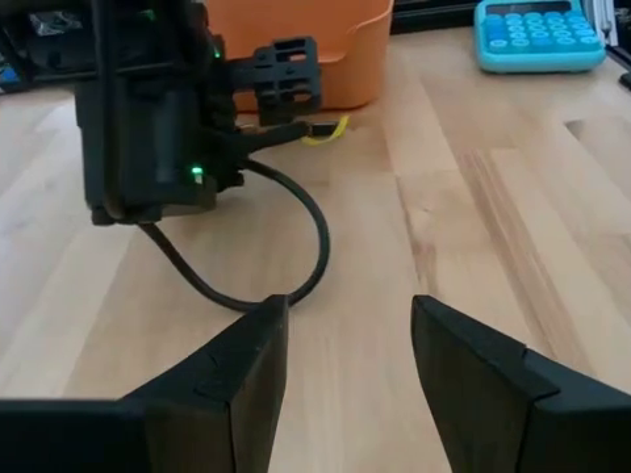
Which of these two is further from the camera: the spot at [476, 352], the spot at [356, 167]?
I'd go with the spot at [356, 167].

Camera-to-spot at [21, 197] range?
Estimated at 36.6 centimetres.

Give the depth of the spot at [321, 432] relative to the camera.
It's about 19.1 centimetres away.

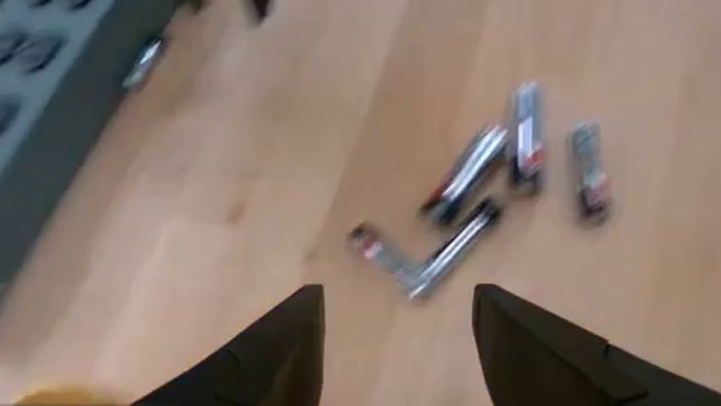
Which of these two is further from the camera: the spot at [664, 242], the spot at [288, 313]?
I'd go with the spot at [664, 242].

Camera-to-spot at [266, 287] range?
Estimated at 23.1 centimetres.

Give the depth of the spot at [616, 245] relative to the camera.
It's about 19.3 centimetres away.

